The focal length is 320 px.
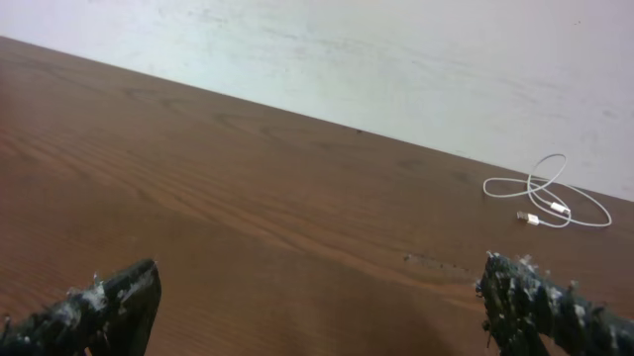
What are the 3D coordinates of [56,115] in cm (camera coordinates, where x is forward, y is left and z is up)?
(49.2, 39.7, 9.5)

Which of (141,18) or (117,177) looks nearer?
(117,177)

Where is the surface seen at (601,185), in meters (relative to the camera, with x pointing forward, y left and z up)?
(0.547, -0.495, -0.015)

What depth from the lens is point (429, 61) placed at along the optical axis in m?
0.532

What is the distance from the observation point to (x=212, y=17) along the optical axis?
59.8cm

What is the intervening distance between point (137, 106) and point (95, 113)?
0.065m

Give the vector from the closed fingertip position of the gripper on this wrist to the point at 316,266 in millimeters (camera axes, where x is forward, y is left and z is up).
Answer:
(224, -3, -54)

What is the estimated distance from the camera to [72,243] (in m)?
0.296

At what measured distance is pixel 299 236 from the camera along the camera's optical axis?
350mm

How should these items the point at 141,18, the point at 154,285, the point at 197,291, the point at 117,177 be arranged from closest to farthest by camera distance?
the point at 154,285, the point at 197,291, the point at 117,177, the point at 141,18

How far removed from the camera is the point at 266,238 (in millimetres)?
340

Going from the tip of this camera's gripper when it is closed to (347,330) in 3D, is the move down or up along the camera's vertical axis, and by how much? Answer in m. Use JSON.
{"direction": "down", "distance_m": 0.094}

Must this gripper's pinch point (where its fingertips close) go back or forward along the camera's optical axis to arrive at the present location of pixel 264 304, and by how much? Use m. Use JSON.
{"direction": "forward", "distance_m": 0.180}

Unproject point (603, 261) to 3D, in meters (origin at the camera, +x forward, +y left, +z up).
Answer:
(0.393, -0.358, -0.105)

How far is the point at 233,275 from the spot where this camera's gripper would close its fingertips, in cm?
22.0

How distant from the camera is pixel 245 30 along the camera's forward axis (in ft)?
1.942

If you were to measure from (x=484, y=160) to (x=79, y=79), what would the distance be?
0.785 m

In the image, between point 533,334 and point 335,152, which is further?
point 335,152

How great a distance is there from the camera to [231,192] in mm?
397

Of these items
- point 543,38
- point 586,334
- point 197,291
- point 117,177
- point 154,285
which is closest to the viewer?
point 586,334

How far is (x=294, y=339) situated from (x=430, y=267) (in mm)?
167

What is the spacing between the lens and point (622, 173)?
529 millimetres

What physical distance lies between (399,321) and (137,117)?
19.49 inches

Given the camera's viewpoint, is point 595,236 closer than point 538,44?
Yes

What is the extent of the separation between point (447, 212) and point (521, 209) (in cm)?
12.8

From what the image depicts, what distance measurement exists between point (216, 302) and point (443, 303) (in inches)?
8.22

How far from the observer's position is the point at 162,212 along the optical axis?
349 millimetres
